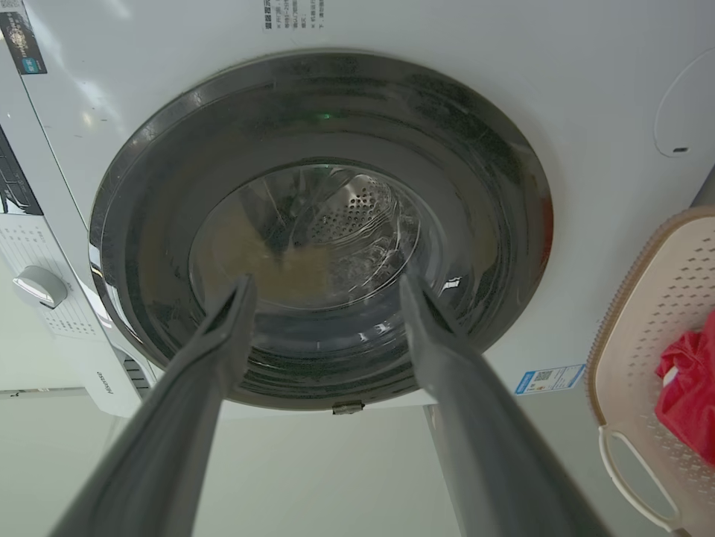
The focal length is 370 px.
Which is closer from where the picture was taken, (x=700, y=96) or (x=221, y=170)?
(x=221, y=170)

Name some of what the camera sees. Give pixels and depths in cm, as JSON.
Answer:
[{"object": "basket", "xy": [668, 283], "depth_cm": 42.4}]

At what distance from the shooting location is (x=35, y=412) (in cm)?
113.8

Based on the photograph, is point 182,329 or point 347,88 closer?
point 347,88

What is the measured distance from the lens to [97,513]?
53mm

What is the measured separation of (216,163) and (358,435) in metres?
1.266

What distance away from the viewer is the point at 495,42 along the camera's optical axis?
314mm

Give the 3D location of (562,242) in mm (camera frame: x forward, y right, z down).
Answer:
(471, 250, -32)

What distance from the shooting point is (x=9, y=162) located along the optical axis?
315 mm

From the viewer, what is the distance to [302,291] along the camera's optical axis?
0.510 meters

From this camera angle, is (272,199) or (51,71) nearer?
(51,71)

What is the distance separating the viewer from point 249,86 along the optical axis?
0.846 ft

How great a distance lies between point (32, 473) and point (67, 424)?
16.1 cm

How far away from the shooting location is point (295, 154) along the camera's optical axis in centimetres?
32.0

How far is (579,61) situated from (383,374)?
42.9 centimetres

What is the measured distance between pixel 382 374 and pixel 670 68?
0.472 metres

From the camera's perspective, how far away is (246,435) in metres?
1.189

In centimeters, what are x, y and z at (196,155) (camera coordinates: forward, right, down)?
(28.9, -13.2, -9.3)
